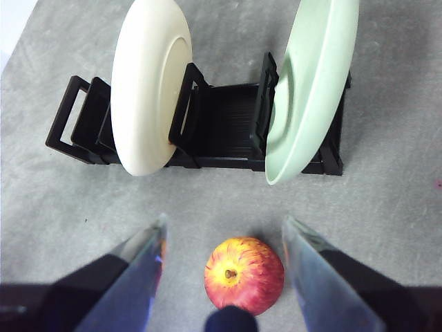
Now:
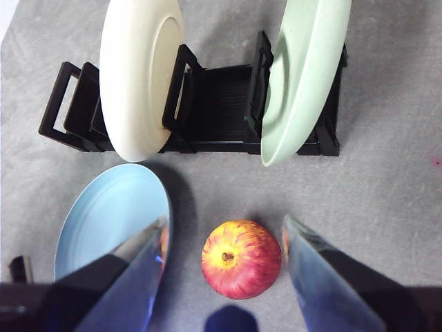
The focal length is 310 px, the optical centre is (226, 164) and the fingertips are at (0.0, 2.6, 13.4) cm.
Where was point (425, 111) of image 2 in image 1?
[427, 134]
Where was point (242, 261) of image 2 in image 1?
[245, 279]
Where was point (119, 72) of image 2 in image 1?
[130, 89]
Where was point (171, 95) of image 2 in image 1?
[178, 111]
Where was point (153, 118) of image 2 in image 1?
[160, 134]
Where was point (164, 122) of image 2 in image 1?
[170, 138]
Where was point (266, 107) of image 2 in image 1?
[270, 126]
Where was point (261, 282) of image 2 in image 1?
[264, 301]
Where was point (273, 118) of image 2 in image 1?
[278, 136]
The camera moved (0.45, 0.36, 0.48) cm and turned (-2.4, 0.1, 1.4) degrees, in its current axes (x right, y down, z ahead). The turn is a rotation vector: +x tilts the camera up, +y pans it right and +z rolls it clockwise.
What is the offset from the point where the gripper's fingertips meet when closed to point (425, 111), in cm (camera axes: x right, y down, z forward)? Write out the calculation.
In image 1: (427, 134)
Lens distortion: small
Without the rotation = (427, 134) rotated by (2.4, -0.1, -1.4) degrees = (426, 116)
Shift in y = 116 - 111 = 5 px, too small to triangulate
Estimated depth ≈ 29.6 cm
Right of the camera ≈ 18.8 cm
Down from the camera ≈ -5.0 cm
Offset = (right, down, depth) - fingertips = (18.8, -5.0, 29.6) - (0.0, 2.6, 13.4) = (18.8, -7.6, 16.2) cm
Would the fingertips close on that exact spot? no
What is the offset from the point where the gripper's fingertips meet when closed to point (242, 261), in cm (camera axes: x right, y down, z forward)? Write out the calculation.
In image 1: (245, 279)
Lens distortion: small
Without the rotation = (245, 279) rotated by (2.4, -0.1, -1.4) degrees = (247, 264)
Shift in x = 247 - 242 = 5 px, too small to triangulate
Estimated depth ≈ 26.7 cm
Right of the camera = (x - centre x) * depth / focal length = (242 - 226) * 26.7 / 310 = 1.4 cm
Down from the camera = (y - centre y) * depth / focal length = (261 - 164) * 26.7 / 310 = 8.4 cm
Offset = (right, down, depth) - fingertips = (1.4, 8.4, 26.7) - (0.0, 2.6, 13.4) = (1.4, 5.8, 13.3) cm
Would the fingertips close on that exact spot? no
